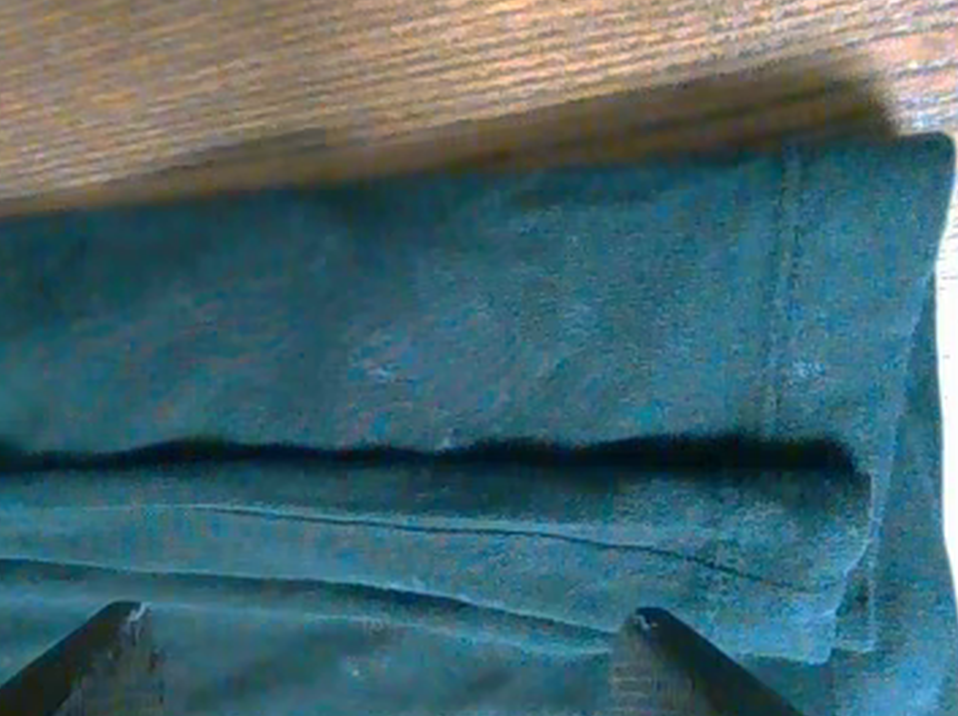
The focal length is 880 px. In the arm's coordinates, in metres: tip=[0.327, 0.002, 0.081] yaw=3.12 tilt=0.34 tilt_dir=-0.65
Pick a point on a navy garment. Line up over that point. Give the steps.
Navy garment: at (405, 421)
Where the gripper would land: (495, 428)
Error right in the image ≈ -0.017 m
Error up in the image ≈ 0.000 m
Image right, in the arm's axes = (cos(yaw), sin(yaw)) = (cos(3.12), sin(3.12)) = (-1.000, 0.022)
Image up, in the arm's axes = (-sin(yaw), cos(yaw)) = (-0.022, -1.000)
Move = error right · image right + error up · image up = -0.017 · (-1.000, 0.022) + 0.000 · (-0.022, -1.000) = (0.017, 0.000) m
Target = tip + move = (0.327, 0.002) + (0.017, 0.000) = (0.344, 0.002) m
Distance to move = √(0.017² + 0.000²) = 0.017 m
Lined up to begin with (within 0.02 m)? 0.017 < 0.02, so yes
